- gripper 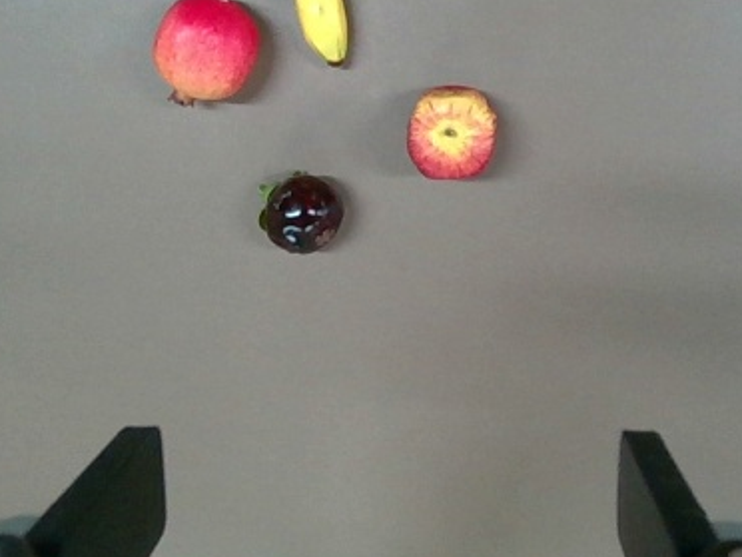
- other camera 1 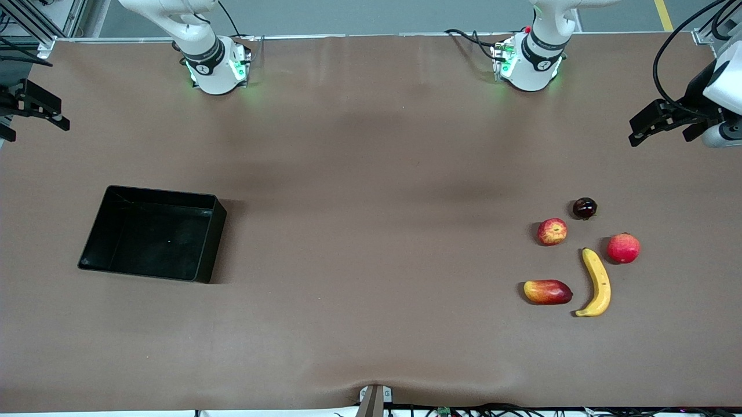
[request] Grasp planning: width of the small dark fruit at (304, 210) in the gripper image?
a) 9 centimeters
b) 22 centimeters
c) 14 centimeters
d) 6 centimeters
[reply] d
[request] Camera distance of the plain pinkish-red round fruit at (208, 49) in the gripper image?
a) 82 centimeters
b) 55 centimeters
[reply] b
